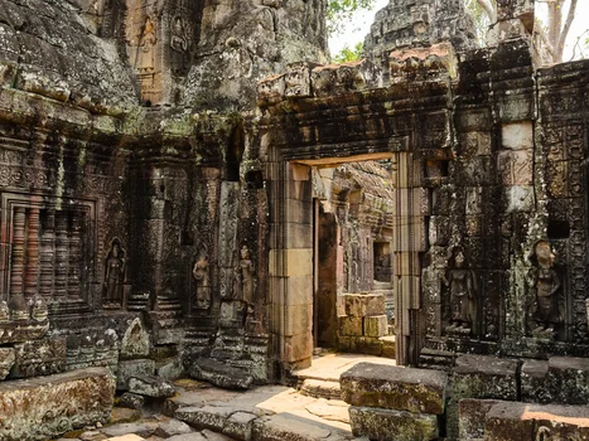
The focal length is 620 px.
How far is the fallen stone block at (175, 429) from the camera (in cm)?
605.1
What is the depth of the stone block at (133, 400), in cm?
669.5
